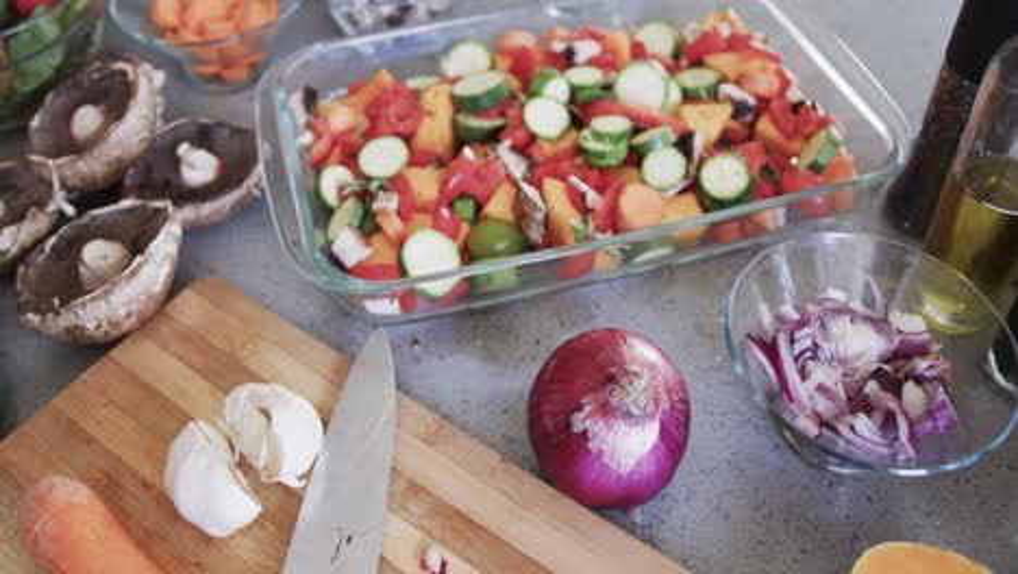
Check whether the width of the whole red onion at (610,418) is under 4 inches. Reply YES or NO. -> YES
How far is the portobello mushroom at (101,272) from me, looking through this camera in inches? Use a full sentence. -> The portobello mushroom at (101,272) appears at a camera distance of 28.0 inches.
how long the sliced red onion in bowl at (858,375) in real life
(Unit: inches) Use a full sentence. -> The span of the sliced red onion in bowl at (858,375) along its longest direction is 3.8 inches.
